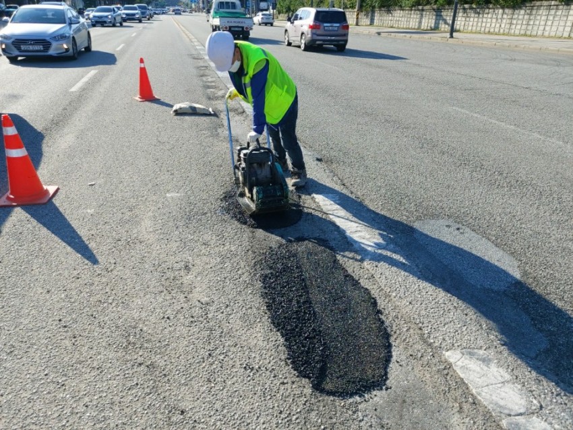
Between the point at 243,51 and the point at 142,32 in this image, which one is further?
the point at 142,32

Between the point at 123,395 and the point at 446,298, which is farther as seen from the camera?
the point at 446,298

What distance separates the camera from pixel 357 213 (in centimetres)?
409

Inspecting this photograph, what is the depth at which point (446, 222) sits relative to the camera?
396cm

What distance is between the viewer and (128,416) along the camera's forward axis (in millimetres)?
2062

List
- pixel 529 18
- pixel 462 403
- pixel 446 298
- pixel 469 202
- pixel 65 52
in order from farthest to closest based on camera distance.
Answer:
pixel 529 18 → pixel 65 52 → pixel 469 202 → pixel 446 298 → pixel 462 403

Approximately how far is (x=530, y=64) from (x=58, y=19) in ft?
52.6

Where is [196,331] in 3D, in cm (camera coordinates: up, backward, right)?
(-72, -262, -56)

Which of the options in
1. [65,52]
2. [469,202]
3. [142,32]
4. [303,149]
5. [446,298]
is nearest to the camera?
[446,298]

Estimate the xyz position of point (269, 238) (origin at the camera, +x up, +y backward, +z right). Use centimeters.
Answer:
(-21, -365, -15)

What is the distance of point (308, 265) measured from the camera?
326cm

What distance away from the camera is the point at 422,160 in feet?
18.1

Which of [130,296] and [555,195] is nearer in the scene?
[130,296]

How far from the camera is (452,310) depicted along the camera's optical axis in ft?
9.16

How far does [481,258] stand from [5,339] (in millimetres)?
3391

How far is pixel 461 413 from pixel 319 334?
33.7 inches

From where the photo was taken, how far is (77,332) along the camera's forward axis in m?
2.60

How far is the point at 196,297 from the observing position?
2.91 meters

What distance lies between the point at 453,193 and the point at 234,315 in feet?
9.67

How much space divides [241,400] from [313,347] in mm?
528

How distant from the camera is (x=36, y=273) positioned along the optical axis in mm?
3160

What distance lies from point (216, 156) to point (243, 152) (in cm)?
183

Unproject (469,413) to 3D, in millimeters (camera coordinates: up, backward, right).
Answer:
(-978, -2084, 902)
